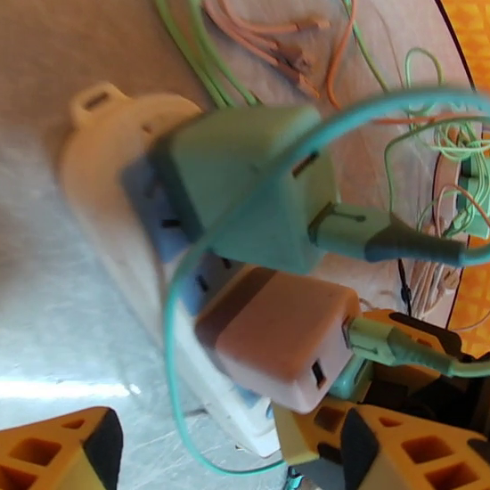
(1) how much left or right till im lined up with the cream plastic power strip at (116,195)
Answer in centimetres. Digits only. Count right as positive.
Solution: -3.5
(2) how far up or down should you move the gripper, in its own frame, to line up on the cream plastic power strip at (116,195)? Answer in centimetres. Digits only. Use signs: + is up.
Solution: +4.5
(3) How much more must the gripper move forward for its fingers to be level with the cream plastic power strip at (116,195)? Answer in centimetres. Digits only.
Solution: 4.3
